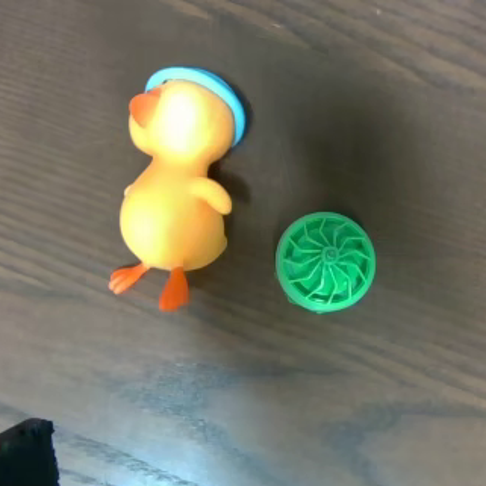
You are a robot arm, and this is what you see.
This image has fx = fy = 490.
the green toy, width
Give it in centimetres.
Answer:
5.0 cm.
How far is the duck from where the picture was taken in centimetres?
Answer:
23.6 cm.
